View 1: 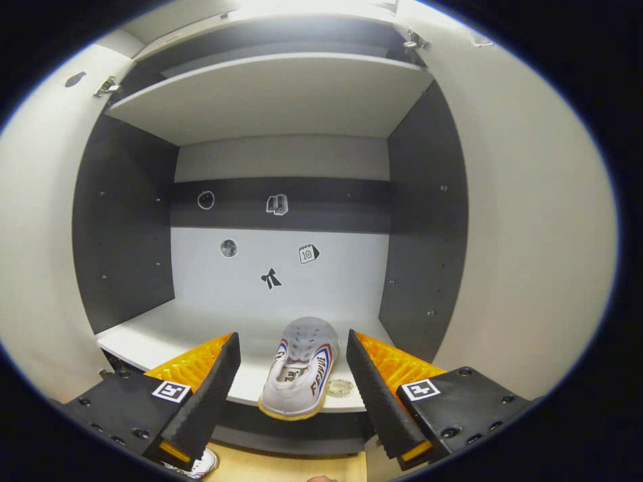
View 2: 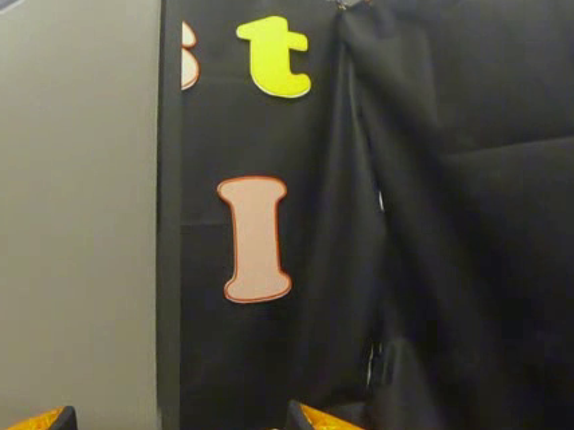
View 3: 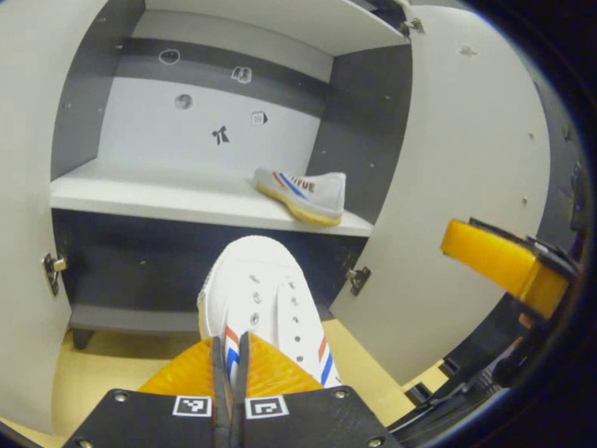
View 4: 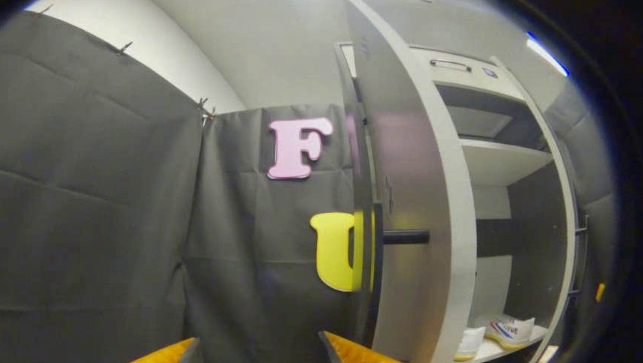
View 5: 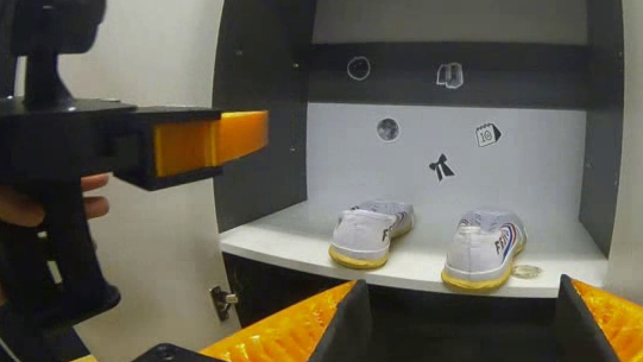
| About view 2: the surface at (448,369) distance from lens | 86.2 centimeters |
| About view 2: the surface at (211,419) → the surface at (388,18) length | 123.4 centimeters |
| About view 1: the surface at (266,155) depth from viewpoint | 40.1 centimeters |
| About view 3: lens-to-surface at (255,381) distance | 8.4 centimeters |
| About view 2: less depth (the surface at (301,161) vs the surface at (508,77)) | the surface at (508,77) |
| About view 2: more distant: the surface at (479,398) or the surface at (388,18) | the surface at (388,18) |
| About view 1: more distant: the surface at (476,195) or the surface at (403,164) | the surface at (403,164) |
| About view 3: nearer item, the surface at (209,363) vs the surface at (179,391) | the surface at (179,391) |
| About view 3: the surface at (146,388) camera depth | 6.2 centimeters |
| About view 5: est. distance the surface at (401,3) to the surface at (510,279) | 52.0 centimeters |
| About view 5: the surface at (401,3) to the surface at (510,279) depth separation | 23.0 centimeters |
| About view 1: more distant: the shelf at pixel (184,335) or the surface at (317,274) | the surface at (317,274) |
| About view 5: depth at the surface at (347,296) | 14.5 centimeters |
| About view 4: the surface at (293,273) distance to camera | 102.4 centimeters |
